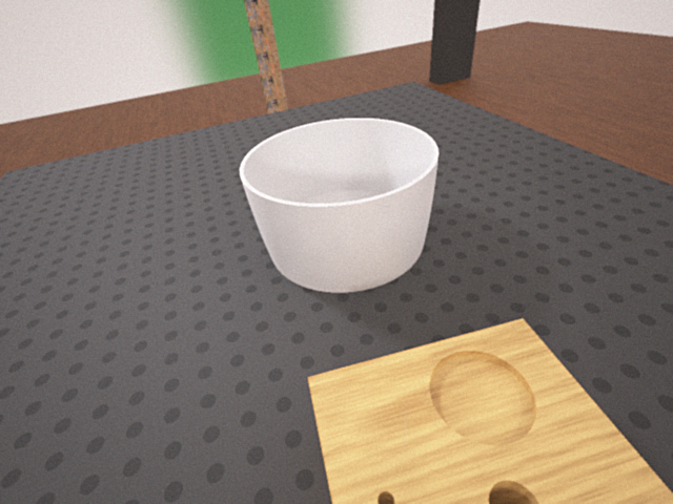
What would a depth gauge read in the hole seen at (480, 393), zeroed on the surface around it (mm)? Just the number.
4
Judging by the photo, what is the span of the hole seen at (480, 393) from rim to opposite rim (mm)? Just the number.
36
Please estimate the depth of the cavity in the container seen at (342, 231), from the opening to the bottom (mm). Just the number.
60
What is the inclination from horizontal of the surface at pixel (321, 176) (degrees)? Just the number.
85
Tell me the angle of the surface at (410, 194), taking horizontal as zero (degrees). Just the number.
89
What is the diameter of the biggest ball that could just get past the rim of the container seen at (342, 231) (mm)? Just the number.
122
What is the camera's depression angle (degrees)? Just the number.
39
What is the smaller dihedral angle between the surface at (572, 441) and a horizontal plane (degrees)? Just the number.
0
